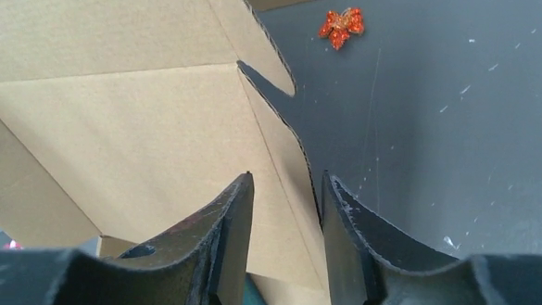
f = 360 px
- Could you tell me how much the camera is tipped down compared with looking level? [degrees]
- Roughly 58°.
